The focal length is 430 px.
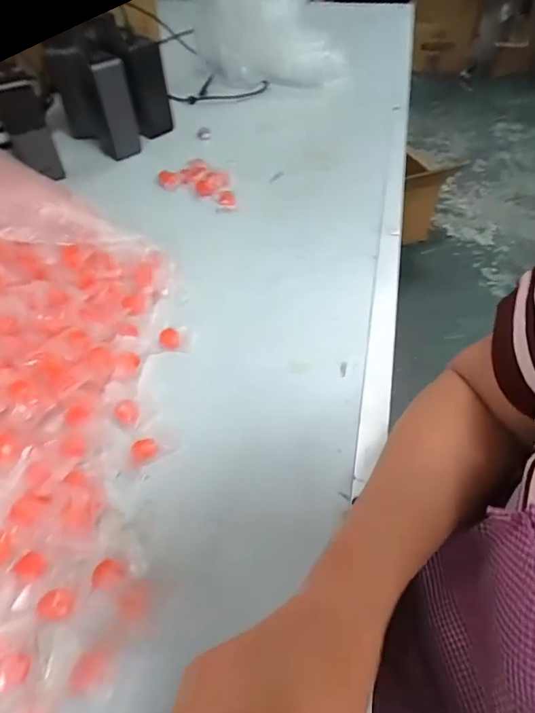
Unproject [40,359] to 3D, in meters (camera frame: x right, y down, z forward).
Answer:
(-0.187, 0.003, 0.356)

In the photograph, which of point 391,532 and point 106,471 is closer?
point 391,532

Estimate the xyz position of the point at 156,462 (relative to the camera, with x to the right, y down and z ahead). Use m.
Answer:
(-0.090, 0.086, 0.349)

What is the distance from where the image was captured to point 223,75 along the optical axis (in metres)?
0.970

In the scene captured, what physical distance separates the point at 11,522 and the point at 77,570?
5.5cm

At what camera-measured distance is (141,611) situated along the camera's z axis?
27.8 cm

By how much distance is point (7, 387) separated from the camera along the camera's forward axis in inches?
14.05

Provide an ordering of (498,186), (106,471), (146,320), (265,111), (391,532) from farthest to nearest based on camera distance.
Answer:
1. (498,186)
2. (265,111)
3. (146,320)
4. (106,471)
5. (391,532)

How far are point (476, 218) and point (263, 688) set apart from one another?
6.853 ft

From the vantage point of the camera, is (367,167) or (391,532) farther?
(367,167)

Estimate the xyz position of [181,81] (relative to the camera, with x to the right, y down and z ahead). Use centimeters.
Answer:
(-18.9, -60.5, 95.2)

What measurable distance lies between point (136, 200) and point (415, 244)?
1407 millimetres

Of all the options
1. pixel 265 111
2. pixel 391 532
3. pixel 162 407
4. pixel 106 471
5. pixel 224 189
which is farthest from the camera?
pixel 265 111

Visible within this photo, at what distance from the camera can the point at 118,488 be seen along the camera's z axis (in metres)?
0.336

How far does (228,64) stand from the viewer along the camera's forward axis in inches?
36.83

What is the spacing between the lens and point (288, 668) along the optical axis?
7.35 inches

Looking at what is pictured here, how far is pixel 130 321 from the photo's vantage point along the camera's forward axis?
1.429ft

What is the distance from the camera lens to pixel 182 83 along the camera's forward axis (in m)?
0.960

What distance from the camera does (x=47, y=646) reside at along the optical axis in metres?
0.273

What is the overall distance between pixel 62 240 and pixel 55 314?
7.8 cm

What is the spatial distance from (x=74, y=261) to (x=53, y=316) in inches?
2.82

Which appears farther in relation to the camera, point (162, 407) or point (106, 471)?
point (162, 407)

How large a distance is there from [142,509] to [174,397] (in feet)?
0.338
